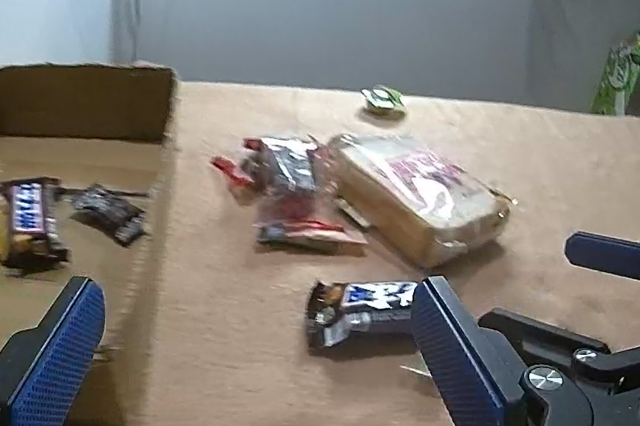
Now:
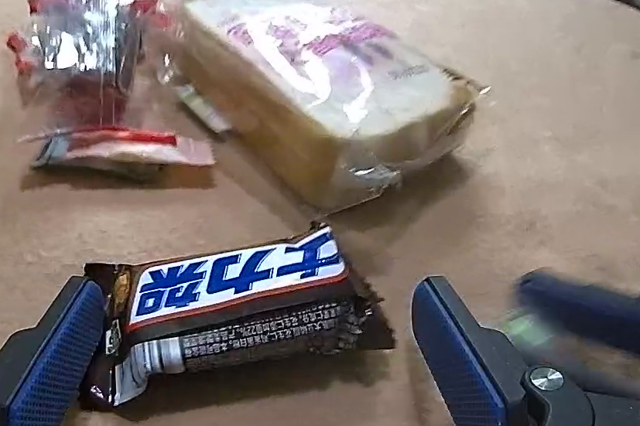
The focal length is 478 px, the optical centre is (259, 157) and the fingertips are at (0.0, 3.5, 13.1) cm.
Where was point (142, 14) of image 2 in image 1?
[318, 155]
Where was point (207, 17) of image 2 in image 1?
[355, 158]
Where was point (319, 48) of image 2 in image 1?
[422, 179]
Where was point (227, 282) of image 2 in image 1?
[390, 294]
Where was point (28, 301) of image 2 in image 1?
[272, 307]
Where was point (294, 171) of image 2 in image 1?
[410, 246]
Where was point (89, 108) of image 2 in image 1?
[291, 209]
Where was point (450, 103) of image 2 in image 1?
[493, 211]
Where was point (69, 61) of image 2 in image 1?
[282, 181]
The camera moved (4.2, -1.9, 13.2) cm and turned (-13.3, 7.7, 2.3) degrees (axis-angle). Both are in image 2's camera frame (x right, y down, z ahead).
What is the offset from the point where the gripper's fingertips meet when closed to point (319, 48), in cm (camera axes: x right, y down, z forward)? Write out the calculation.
Match in image 1: (422, 179)
Lens distortion: too large to triangulate
Depth by eye ≈ 16.5 cm
Right of the camera = (x - centre x) · depth / focal length = (319 - 259) · 16.5 / 478 = 2.1 cm
Down from the camera = (y - centre y) · depth / focal length = (48 - 157) · 16.5 / 478 = -3.8 cm
Offset = (right, down, depth) - fingertips = (2.1, -3.8, 16.5) - (0.0, 3.5, 13.1) = (2.1, -7.3, 3.4) cm
Between the fingers? no
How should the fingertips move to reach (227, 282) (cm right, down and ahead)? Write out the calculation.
Match in image 1: (390, 294)
Lens distortion: too large to triangulate
Depth by eye ≈ 11.1 cm
Right of the camera = (x - centre x) · depth / focal length = (227 - 259) · 11.1 / 478 = -0.7 cm
Down from the camera = (y - centre y) · depth / focal length = (282 - 157) · 11.1 / 478 = 2.9 cm
Offset = (right, down, depth) - fingertips = (-0.7, 2.9, 11.1) - (0.0, 3.5, 13.1) = (-0.7, -0.6, -2.0) cm
Between the fingers? yes
